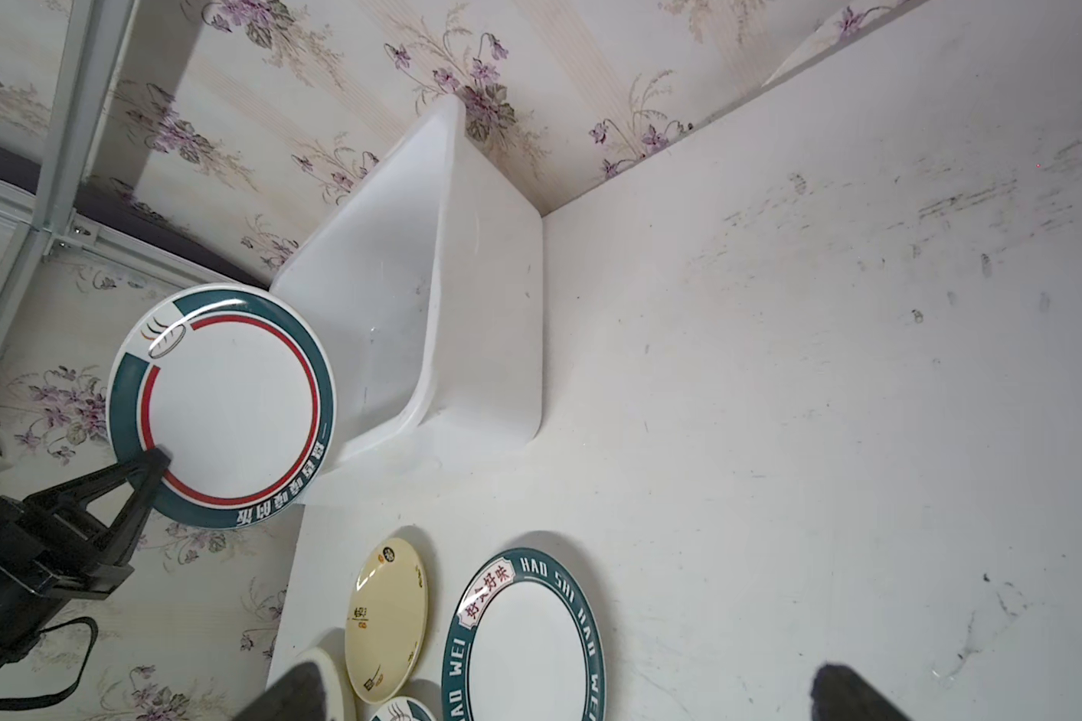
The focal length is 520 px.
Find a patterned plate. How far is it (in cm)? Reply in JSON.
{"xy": [220, 373], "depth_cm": 41.4}
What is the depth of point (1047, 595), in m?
0.232
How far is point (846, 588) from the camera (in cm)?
28.4
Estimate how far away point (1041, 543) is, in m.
0.238
